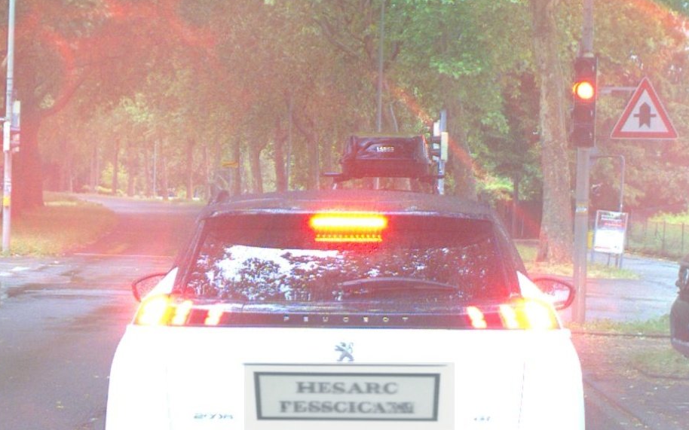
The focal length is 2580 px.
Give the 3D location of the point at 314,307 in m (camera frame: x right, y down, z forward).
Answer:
(-0.10, 0.32, 8.95)

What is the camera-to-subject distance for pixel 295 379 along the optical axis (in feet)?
29.3

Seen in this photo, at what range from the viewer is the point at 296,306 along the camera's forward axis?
8.94 metres

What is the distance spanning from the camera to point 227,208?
9000 millimetres

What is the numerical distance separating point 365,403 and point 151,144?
1158 millimetres

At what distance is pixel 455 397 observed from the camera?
8.94 metres

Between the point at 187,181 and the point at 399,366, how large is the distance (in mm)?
981

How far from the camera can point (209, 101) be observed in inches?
354

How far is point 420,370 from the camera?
8905 millimetres

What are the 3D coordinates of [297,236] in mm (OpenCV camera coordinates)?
(-163, 73, 8984)

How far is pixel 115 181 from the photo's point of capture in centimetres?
905

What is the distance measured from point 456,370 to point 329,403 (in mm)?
456

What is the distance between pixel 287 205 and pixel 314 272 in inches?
13.1

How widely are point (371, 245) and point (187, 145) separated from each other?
0.73 metres

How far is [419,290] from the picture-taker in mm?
8960

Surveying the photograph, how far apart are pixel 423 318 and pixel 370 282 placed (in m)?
0.22

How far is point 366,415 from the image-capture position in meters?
8.92

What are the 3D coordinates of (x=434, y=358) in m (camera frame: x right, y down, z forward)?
(0.31, 0.49, 8.90)
